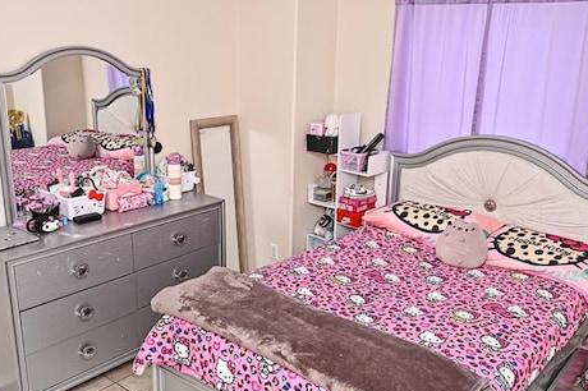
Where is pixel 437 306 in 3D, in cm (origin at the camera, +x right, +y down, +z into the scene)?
(63, 48, 255)

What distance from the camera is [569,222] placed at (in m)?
3.13

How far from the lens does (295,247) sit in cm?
413

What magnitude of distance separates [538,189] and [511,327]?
3.65 feet

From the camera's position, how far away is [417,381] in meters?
1.91

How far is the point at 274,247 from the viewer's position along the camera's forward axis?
420cm

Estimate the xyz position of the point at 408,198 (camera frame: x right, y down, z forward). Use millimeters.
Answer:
(730, 21, 3768)

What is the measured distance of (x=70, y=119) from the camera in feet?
10.3

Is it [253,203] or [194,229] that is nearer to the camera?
[194,229]

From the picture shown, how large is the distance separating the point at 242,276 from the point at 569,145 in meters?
1.89

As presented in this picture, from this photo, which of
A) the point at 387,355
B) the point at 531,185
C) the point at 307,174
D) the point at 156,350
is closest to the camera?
the point at 387,355

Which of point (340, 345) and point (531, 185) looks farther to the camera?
point (531, 185)

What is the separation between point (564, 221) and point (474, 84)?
93 cm

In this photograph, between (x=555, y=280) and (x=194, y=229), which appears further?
(x=194, y=229)

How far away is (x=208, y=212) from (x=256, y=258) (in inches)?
38.8

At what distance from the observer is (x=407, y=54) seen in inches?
145

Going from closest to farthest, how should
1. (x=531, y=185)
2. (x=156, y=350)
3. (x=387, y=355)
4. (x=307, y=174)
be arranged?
(x=387, y=355) → (x=156, y=350) → (x=531, y=185) → (x=307, y=174)

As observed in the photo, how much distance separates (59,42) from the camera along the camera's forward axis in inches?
120

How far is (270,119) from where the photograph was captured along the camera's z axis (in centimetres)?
398

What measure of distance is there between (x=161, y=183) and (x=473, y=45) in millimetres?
1964

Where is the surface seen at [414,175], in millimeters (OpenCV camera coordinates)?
(756, -123, 3703)

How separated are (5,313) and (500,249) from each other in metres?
2.40

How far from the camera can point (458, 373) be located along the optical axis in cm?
195
